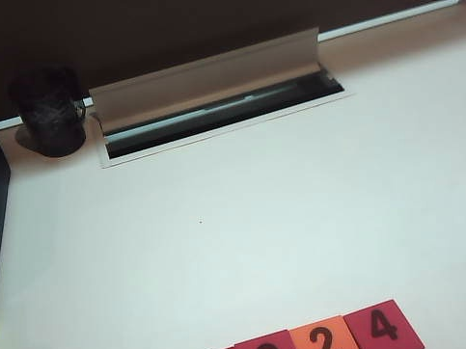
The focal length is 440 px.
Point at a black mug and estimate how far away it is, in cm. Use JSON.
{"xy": [46, 95], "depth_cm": 59.4}
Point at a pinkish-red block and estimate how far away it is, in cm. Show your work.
Location: (390, 344)
Edges: (360, 348), (414, 331)
Apparent size = sqrt((414 - 360)^2 + (348 - 331)^2) = 57 px
True size: about 5.0 cm
Depth = focal length * true size / apparent size = 440 * 5.0 / 57 = 38.6 cm
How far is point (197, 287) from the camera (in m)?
0.490
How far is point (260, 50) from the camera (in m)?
0.690
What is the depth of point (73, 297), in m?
0.500
